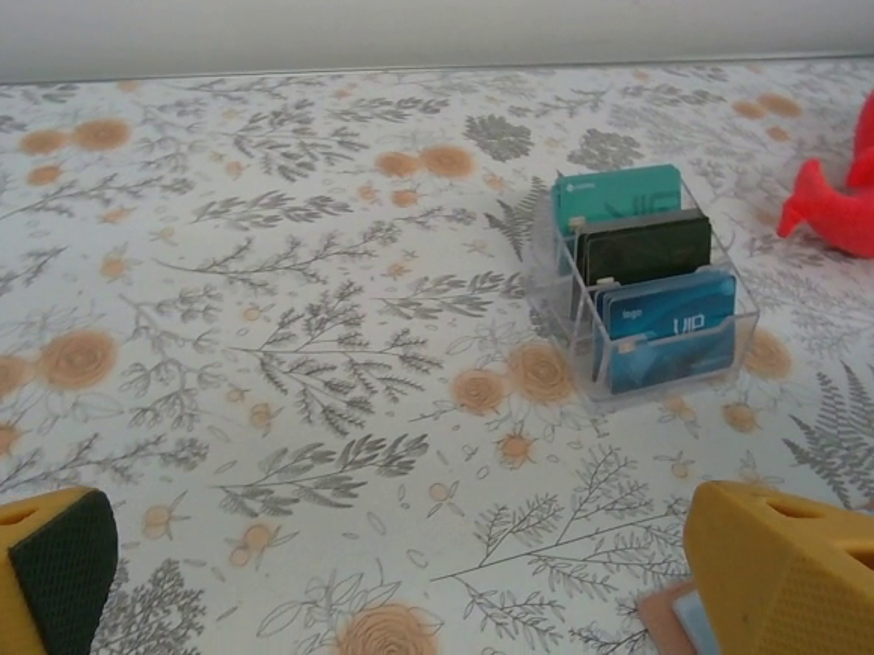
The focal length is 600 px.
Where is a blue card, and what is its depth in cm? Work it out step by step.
Pixel: (681, 307)
Endpoints: (661, 280), (680, 376)
Size in pixels = √((680 − 661)² + (376 − 280)²) = 98 px
Real size ≈ 5.7 cm
Depth = focal length × real size / size in pixels = 600 × 5.7 / 98 = 34.9 cm
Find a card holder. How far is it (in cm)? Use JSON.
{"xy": [561, 300], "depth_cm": 34.7}
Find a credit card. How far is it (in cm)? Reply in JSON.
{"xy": [630, 191], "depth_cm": 35.9}
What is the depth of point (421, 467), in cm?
30.5
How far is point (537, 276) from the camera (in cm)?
36.9
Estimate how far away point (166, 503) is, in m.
0.28
